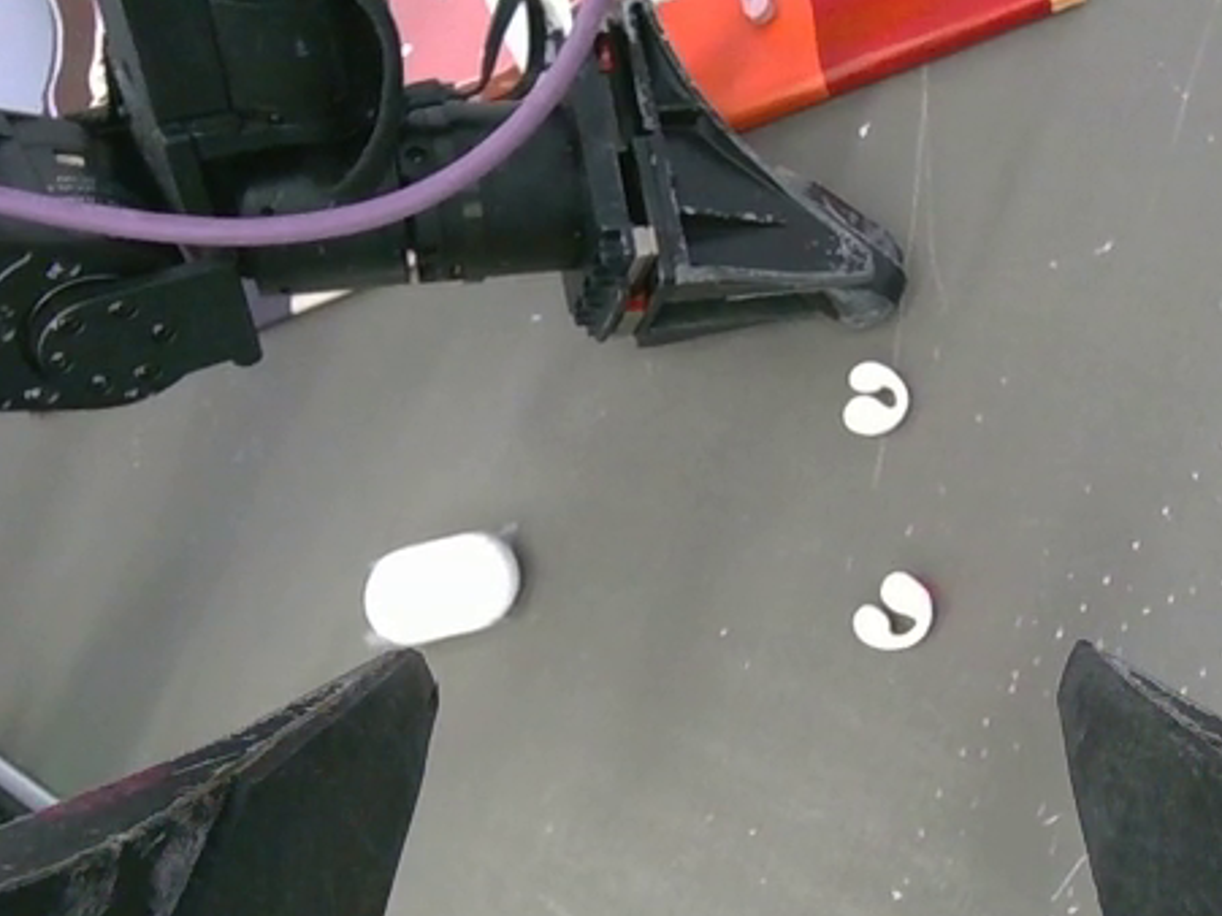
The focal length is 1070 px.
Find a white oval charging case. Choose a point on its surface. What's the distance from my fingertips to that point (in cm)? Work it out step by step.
Where the fingertips would meet: pixel (745, 670), depth ≈ 14.9 cm
White oval charging case: pixel (440, 589), depth ≈ 42.0 cm
Forward = object depth - fingertip depth = 42.0 - 14.9 = 27.1 cm
Right of the fingertips ≈ -12.8 cm
Down from the fingertips ≈ 0.5 cm
Total distance = √(forward² + right² + down²) = √(27.1² + (-12.8)² + 0.5²) = 30.0 cm
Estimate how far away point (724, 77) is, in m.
0.454
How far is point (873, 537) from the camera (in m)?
0.388
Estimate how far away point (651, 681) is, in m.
0.404
